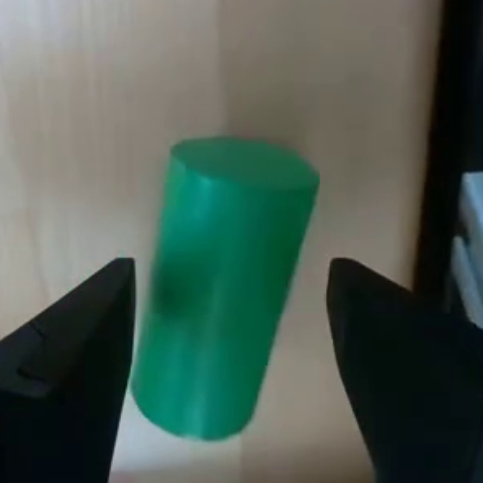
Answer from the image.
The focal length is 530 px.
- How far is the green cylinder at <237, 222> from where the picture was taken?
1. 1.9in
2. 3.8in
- 2.
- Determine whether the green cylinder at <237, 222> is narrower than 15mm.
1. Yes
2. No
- 2.
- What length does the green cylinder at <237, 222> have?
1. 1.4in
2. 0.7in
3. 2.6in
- 3.
